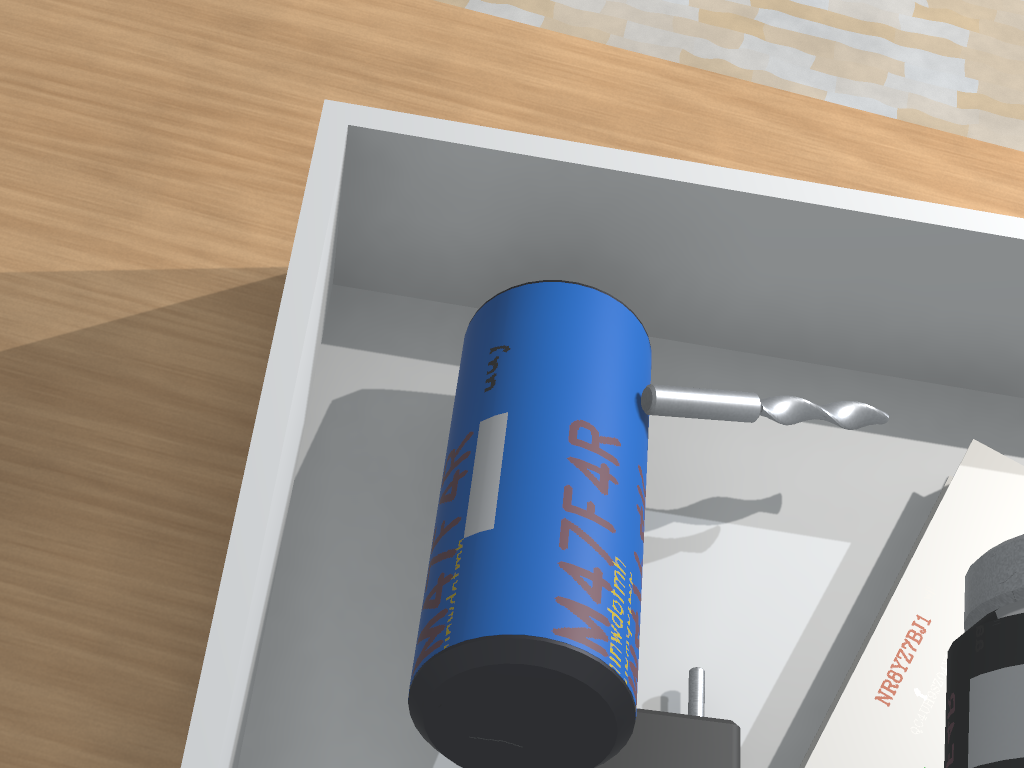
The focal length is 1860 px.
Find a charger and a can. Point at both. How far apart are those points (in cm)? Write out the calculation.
Charger: at (681, 737), depth ≈ 47.4 cm
Can: at (538, 536), depth ≈ 43.5 cm
Difference across the image ≈ 6.6 cm
Depth difference = 47.4 − 43.5 = 3.9 cm
Total distance = √(difference across the image² + depth difference²) = √(6.6² + 3.9²) = 7.7 cm
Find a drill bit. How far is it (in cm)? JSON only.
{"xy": [754, 407], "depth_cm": 49.7}
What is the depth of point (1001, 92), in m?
1.556
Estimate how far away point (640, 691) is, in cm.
49.7
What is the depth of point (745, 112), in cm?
62.4
